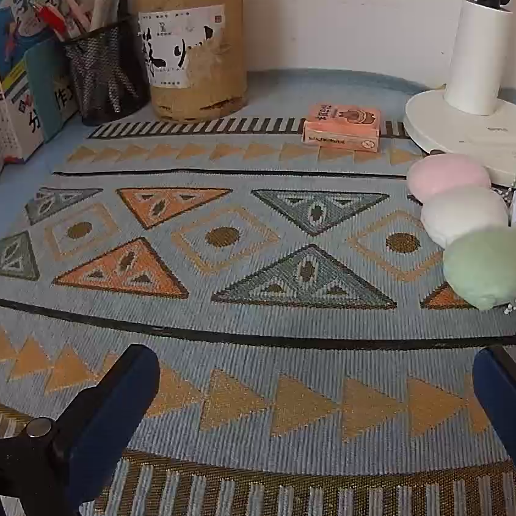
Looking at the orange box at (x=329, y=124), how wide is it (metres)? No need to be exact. To grasp the orange box at (x=329, y=124), the gripper must open about 0.05 m.
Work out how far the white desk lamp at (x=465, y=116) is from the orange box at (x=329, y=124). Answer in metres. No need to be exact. In the real scene, the white desk lamp at (x=465, y=116) and the orange box at (x=329, y=124) are separated by 0.13 m, point to point.
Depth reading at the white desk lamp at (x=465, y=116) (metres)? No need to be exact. Looking through the camera, the white desk lamp at (x=465, y=116) is about 0.30 m away.
